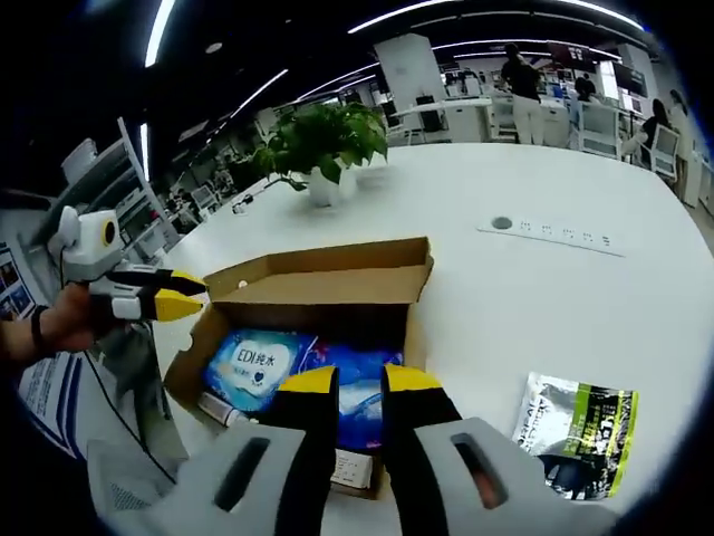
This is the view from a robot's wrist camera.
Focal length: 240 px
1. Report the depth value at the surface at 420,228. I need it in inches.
16.7 inches
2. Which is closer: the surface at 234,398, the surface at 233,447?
the surface at 233,447
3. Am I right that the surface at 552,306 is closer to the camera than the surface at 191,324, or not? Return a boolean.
true
